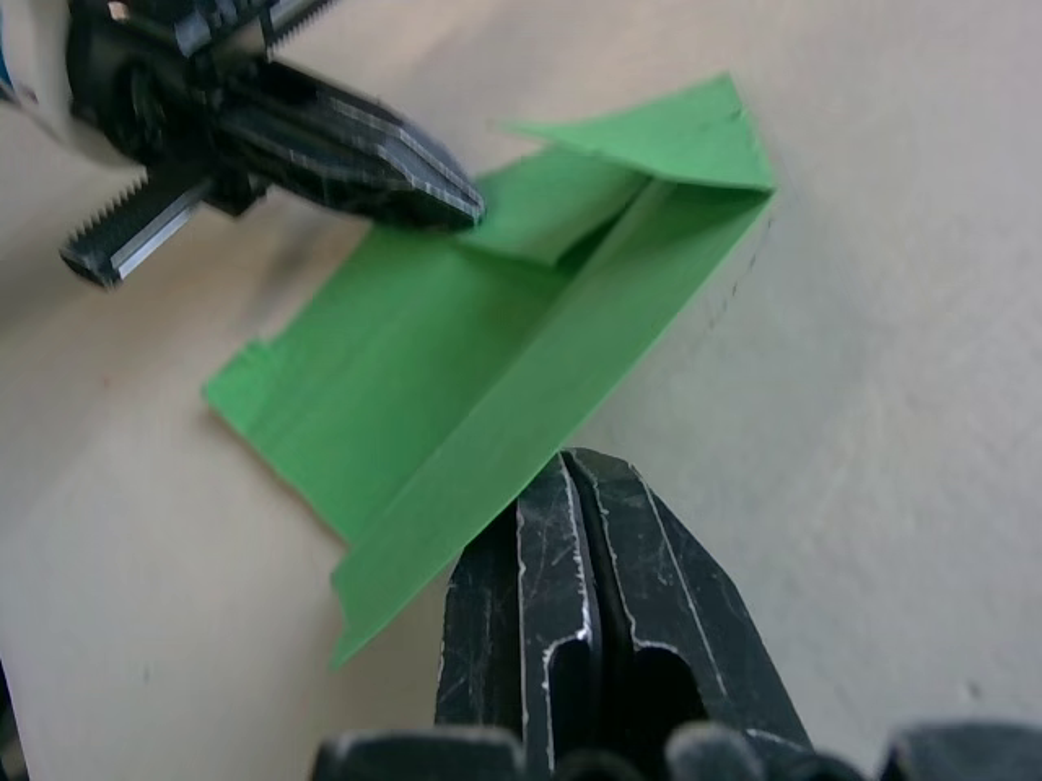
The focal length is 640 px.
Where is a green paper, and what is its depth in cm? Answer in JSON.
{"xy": [446, 362], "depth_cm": 14.8}
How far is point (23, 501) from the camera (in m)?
0.182
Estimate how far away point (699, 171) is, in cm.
12.0
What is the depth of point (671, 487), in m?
0.109
